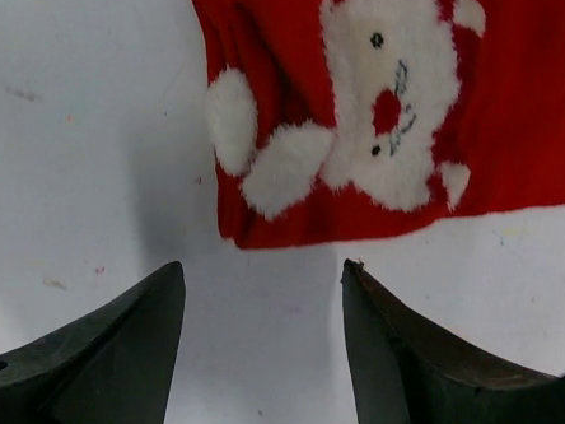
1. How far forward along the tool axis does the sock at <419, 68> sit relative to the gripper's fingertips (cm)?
About 3.1cm.
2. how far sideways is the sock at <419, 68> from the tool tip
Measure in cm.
4.1cm right or so.
